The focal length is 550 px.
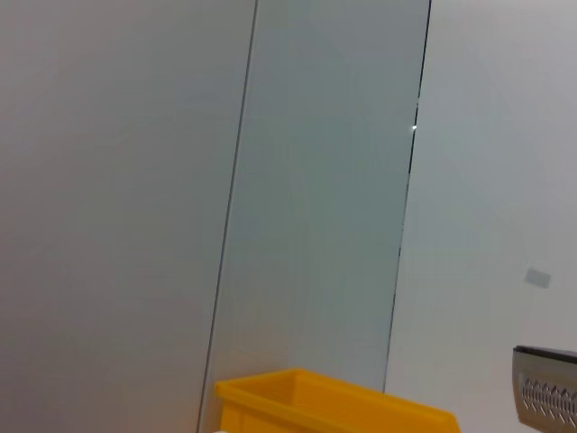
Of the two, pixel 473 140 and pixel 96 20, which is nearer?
pixel 96 20

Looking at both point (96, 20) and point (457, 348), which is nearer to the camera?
point (96, 20)

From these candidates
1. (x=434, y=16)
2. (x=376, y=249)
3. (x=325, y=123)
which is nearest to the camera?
(x=325, y=123)

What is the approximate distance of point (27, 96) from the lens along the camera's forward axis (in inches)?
14.61

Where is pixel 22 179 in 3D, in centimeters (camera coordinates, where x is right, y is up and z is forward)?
(-17.5, 2.7, 37.4)

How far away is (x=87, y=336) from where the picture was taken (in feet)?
1.394

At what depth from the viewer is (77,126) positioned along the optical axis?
15.86 inches

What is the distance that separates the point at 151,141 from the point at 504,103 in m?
0.569

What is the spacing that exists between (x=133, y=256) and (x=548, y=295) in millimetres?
573

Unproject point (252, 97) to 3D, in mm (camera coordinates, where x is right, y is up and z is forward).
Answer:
(-30, 123, 557)

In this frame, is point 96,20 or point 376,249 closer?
point 96,20

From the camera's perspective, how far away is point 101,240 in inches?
16.83

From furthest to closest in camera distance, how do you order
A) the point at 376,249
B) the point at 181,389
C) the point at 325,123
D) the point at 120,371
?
the point at 376,249
the point at 325,123
the point at 181,389
the point at 120,371

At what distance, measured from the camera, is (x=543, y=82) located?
2.581 feet

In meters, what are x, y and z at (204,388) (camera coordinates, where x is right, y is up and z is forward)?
(-0.076, -0.164, 0.534)

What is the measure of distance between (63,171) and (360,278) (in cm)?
47.2

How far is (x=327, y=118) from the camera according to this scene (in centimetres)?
67.2

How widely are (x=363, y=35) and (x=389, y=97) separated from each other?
11.1cm

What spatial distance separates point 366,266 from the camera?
0.782 m

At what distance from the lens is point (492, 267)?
0.794 meters

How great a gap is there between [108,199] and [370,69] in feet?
1.478

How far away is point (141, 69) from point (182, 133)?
6.6 centimetres

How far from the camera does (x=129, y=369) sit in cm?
46.0
